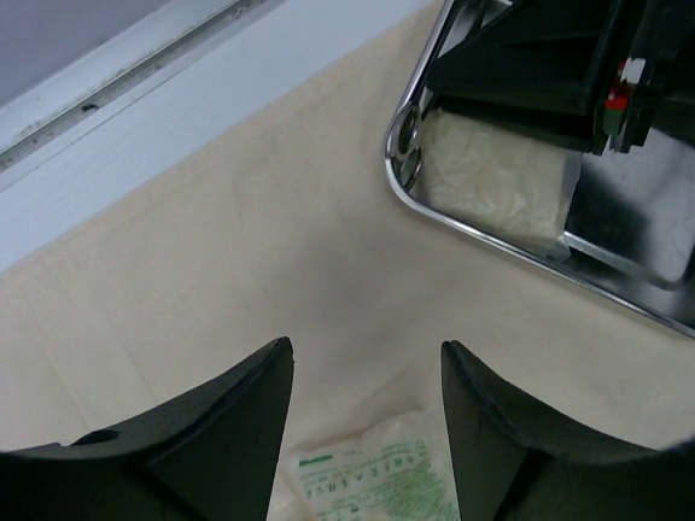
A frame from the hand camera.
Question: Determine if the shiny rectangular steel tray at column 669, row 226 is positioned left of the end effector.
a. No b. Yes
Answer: a

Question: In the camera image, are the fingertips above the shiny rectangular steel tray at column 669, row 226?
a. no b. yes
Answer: a

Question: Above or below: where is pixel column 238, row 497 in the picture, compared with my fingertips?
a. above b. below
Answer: b

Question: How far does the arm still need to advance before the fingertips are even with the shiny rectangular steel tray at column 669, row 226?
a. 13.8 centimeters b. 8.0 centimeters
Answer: a

